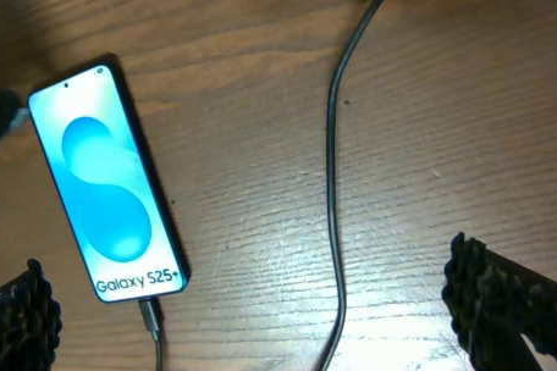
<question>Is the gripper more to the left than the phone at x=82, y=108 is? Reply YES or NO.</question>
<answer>NO</answer>
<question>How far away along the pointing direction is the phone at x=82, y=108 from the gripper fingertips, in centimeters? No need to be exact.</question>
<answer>about 17 centimeters</answer>
